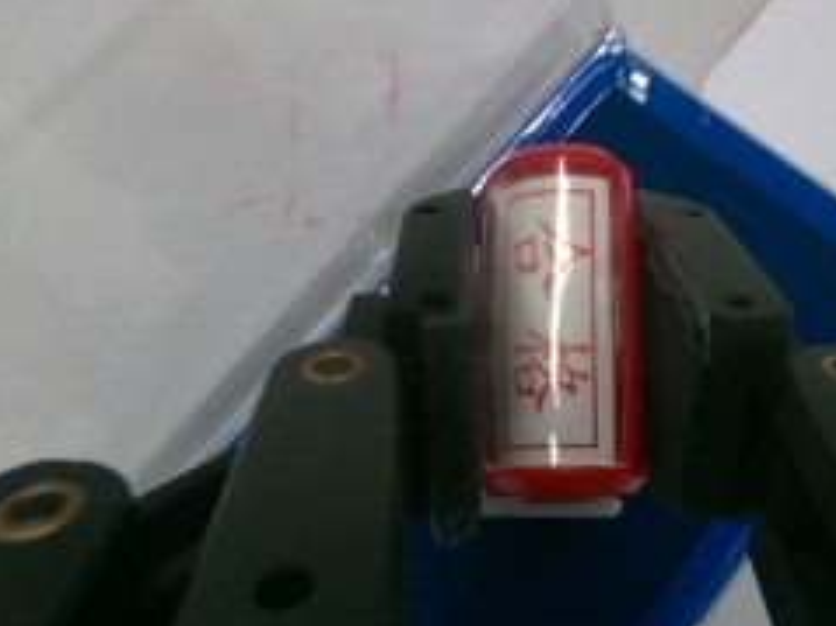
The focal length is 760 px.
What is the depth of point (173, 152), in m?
0.169
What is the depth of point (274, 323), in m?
0.159
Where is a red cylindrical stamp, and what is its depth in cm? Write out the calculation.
Location: (557, 246)
Endpoints: (561, 145), (561, 501)
Span in the image = 501 - 145 = 356 px
Real span ≈ 4.9 cm
Depth = focal length · real span / span in the image = 760 · 4.9 / 356 = 10.5 cm
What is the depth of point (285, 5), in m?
0.180
